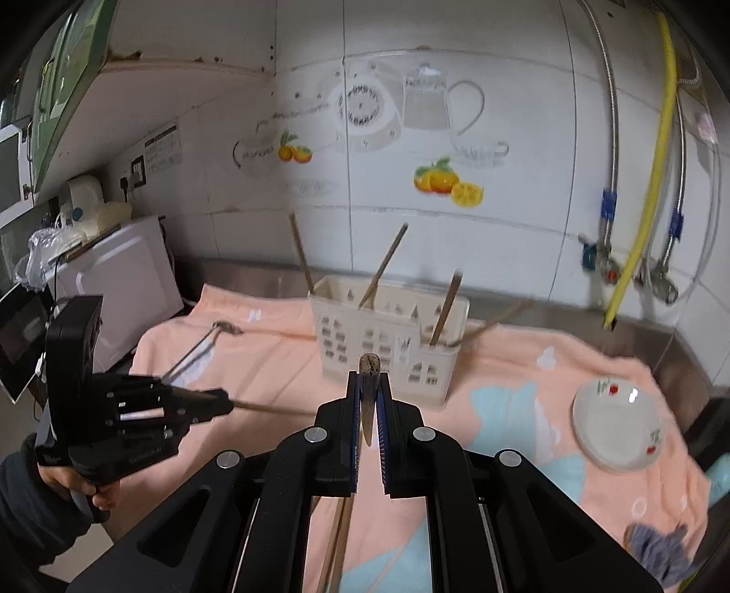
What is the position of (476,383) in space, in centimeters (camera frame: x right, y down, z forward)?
(17.1, 11.3, 39.7)

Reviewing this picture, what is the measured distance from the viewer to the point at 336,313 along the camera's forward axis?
0.339 meters

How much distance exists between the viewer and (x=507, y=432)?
0.317 metres

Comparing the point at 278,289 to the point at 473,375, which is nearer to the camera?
the point at 473,375

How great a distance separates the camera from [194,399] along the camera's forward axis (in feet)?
0.618

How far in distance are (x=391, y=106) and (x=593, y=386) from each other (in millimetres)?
517

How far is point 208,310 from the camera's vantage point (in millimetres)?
568

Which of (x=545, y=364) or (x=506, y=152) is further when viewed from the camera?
(x=545, y=364)

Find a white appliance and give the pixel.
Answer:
(114,278)

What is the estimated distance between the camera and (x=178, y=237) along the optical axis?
59.1 centimetres

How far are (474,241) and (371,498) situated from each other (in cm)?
36.4

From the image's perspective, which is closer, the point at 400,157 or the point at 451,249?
the point at 400,157

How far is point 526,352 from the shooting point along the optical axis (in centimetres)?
39.6

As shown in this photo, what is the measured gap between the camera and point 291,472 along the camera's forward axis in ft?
0.206

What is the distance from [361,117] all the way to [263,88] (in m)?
0.193

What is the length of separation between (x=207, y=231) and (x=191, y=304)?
19.5 centimetres

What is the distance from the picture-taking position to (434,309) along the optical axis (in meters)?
0.351

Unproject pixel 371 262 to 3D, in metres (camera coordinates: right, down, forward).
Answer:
(0.011, -0.078, 0.457)
